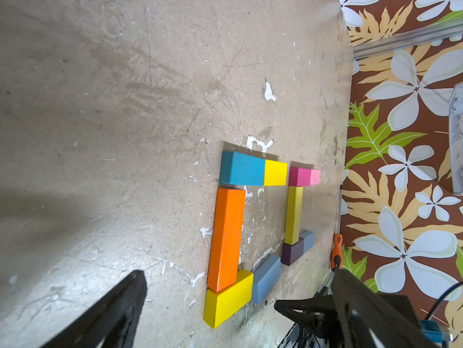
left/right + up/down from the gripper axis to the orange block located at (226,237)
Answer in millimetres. Aligning the claw with the orange block located at (226,237) in the gripper's own frame takes 15 millimeters left and 47 millimeters down.
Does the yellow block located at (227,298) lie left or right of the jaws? Horizontally, the yellow block located at (227,298) is offset from the gripper to the left.
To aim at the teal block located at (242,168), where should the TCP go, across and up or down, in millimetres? To point right at the teal block located at (242,168), I need to shift 1 millimeter left and 2 millimeters up.
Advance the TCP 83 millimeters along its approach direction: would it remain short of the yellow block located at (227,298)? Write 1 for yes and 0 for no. 0
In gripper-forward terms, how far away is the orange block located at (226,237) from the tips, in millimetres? In the gripper's forward direction, the gap from the tips to the orange block located at (226,237) measures 76 millimeters.
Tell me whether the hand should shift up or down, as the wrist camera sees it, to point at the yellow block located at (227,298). In the gripper's camera frame, the direction toward the yellow block located at (227,298) is down.
